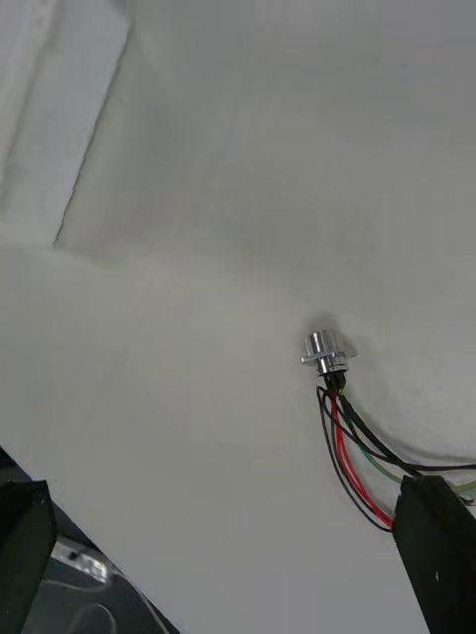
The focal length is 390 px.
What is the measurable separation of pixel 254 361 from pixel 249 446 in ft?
0.238

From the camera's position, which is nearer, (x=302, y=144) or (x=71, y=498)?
(x=302, y=144)

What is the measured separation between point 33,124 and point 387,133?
0.281m

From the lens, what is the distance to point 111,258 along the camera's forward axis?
1.247 feet

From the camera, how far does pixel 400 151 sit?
0.273 meters

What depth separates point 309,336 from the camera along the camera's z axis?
0.297m

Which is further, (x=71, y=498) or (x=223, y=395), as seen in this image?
(x=71, y=498)

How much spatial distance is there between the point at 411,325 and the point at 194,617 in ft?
1.063

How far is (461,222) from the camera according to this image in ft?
0.850

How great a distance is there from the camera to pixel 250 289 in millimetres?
322

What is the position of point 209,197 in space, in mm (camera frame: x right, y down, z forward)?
(-22, -102, 335)

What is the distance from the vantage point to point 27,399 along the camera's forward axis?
17.06 inches

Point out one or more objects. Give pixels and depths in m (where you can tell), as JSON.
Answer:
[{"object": "wire harness", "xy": [340, 446]}, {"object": "table", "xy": [198, 199], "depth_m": 0.340}]

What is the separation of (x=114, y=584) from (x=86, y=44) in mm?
505

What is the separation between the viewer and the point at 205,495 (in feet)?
1.130

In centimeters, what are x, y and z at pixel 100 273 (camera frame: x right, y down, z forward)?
(-13.3, -4.1, 38.6)

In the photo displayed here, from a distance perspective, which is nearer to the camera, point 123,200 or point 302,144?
point 302,144

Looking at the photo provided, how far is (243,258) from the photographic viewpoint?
32.4 centimetres
